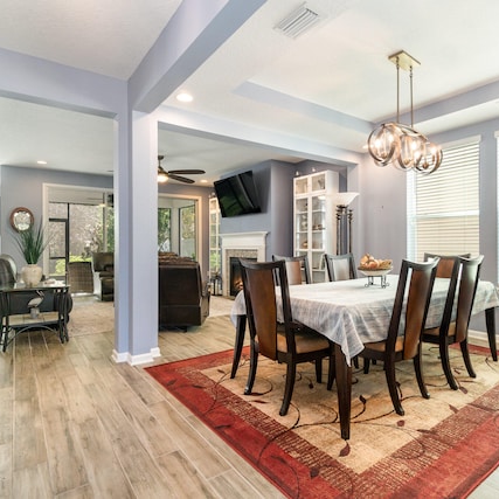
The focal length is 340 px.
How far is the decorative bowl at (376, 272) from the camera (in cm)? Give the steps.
Endpoints: (358, 270), (391, 269)
Real size ≈ 29.1 cm
Size in pixels = √((391 - 358)² + (270 - 269)²) = 33 px
Distance = focal length · real size / size in pixels = 340 · 29.1 / 33 = 299.8 cm
